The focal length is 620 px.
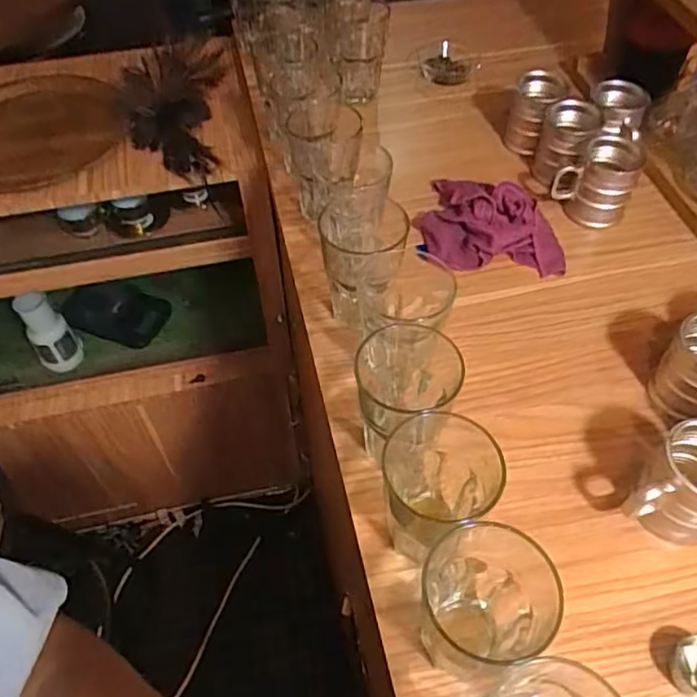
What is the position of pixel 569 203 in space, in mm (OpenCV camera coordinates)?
(278, -183, 785)

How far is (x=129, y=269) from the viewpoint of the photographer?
1047 millimetres

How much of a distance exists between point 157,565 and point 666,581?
134.1 cm

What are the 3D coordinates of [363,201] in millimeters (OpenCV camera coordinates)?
(16, -160, 679)

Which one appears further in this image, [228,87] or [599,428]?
[228,87]

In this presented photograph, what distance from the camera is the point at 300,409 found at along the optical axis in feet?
4.474

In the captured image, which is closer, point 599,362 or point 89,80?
point 599,362

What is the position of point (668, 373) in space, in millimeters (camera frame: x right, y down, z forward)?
(313, 24, 609)

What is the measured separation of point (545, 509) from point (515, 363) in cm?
16.5

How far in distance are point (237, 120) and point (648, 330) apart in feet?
2.291

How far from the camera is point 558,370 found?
0.658 m

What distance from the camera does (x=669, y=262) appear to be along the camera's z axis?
0.743 m

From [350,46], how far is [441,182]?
0.983 feet

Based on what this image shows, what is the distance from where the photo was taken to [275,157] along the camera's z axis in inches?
34.92

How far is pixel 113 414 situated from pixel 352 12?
854 mm

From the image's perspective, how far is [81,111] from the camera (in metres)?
1.061

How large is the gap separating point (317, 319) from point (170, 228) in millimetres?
489

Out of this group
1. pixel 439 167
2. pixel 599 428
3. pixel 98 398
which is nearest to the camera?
pixel 599 428

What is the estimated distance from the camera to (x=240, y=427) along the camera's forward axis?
4.551 feet

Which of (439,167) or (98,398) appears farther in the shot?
(98,398)

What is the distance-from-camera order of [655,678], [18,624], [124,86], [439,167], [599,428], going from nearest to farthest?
[18,624] < [655,678] < [599,428] < [439,167] < [124,86]

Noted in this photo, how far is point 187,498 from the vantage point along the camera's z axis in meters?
1.568

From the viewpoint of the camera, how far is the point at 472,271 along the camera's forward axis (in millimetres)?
743
